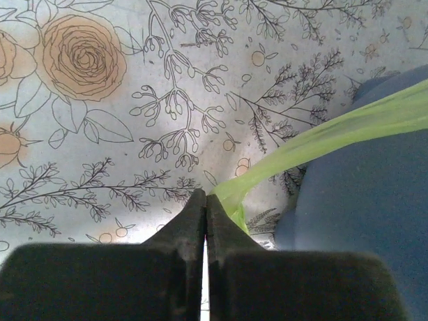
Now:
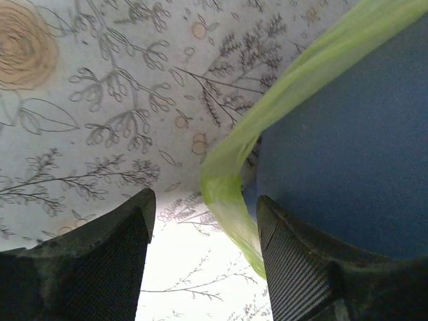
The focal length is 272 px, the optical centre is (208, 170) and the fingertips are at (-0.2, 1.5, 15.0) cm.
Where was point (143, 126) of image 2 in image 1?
[192, 145]
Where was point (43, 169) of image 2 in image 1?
[96, 176]
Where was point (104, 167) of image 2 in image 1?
[150, 180]
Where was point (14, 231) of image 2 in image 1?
[62, 231]
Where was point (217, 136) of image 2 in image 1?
[261, 162]
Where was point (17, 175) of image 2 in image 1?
[73, 179]
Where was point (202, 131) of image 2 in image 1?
[247, 156]
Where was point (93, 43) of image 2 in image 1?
[159, 63]
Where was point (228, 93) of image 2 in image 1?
[277, 121]
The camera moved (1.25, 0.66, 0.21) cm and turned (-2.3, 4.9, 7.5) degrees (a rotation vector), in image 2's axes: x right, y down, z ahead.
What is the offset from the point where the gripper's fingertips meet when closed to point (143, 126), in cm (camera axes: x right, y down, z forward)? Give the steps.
In image 1: (192, 145)
Lens distortion: small
Without the rotation = (192, 145) rotated by (2.3, -4.9, -7.5) degrees = (165, 138)
Parallax in x = 165 - 143 = 22 px
Pixels from centre = 165 - 208 = -43 px
Depth = (focal length * move right - pixels from centre * move ahead) / parallax = (272 * 1.25 - (-43) * 0.21) / 22 = (340 - (-9.03)) / 22 = 349.03 / 22 = 15.9 cm
Right of the camera = (x - centre x) * depth / focal length = (143 - 208) * 15.9 / 272 = -3.8 cm
Down from the camera = (y - centre y) * depth / focal length = (126 - 170) * 15.9 / 272 = -2.6 cm
From the fingertips = (right, down, depth) - fingertips = (-3.8, -2.6, 15.9) - (-0.2, 1.5, 15.0) = (-3.6, -4.1, 0.9) cm
Between the fingers? no
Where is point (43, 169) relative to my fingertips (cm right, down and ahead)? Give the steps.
In image 1: (96, 176)
Lens distortion: small
Without the rotation = (96, 176) rotated by (2.3, -4.9, -7.5) degrees = (69, 182)
Parallax in x = 69 - 43 = 26 px
Pixels from centre = 69 - 208 = -139 px
Depth = (focal length * move right - pixels from centre * move ahead) / parallax = (272 * 1.25 - (-139) * 0.21) / 26 = (340 - (-29.19)) / 26 = 369.19 / 26 = 14.2 cm
Right of the camera = (x - centre x) * depth / focal length = (43 - 208) * 14.2 / 272 = -8.6 cm
Down from the camera = (y - centre y) * depth / focal length = (169 - 170) * 14.2 / 272 = -0.1 cm
From the fingertips = (right, down, depth) - fingertips = (-8.6, -0.1, 14.2) - (-0.2, 1.5, 15.0) = (-8.4, -1.6, -0.8) cm
Between the fingers? no
